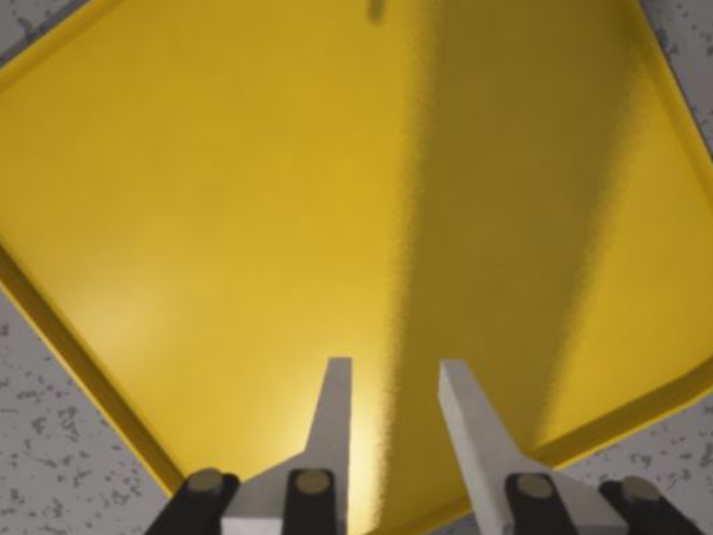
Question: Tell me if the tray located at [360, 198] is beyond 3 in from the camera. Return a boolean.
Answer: true

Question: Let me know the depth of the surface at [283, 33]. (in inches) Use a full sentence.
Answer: The depth of the surface at [283, 33] is 7.3 in.

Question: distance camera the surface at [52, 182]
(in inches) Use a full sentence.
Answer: The surface at [52, 182] sits 8.1 in from the camera.

